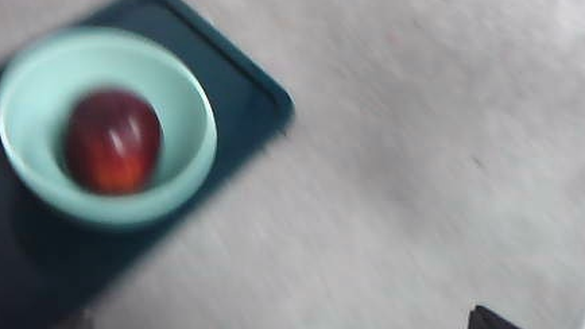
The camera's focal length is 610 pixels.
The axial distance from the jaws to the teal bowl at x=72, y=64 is 29 centimeters.
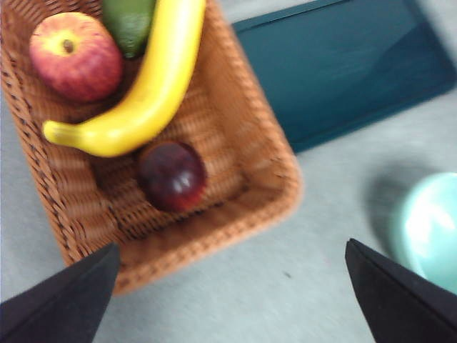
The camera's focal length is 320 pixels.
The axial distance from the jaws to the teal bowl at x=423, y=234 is 20 centimeters.
